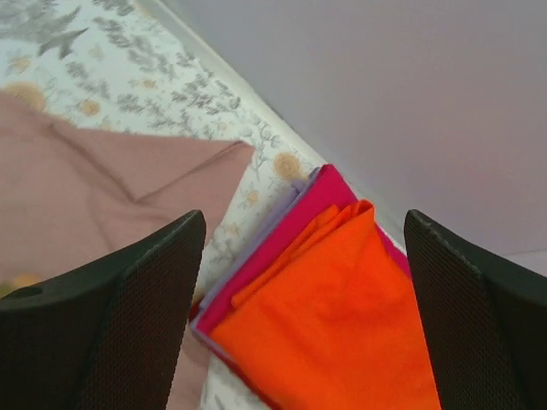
[request] Side of the pink cloth near (331, 189) with respect to the end effector: left or right?
[reply] right
[request] find the forward offset of the pink cloth near (331, 189) from the fingertips along the gripper's pointing direction
[reply] roughly 18.1 cm
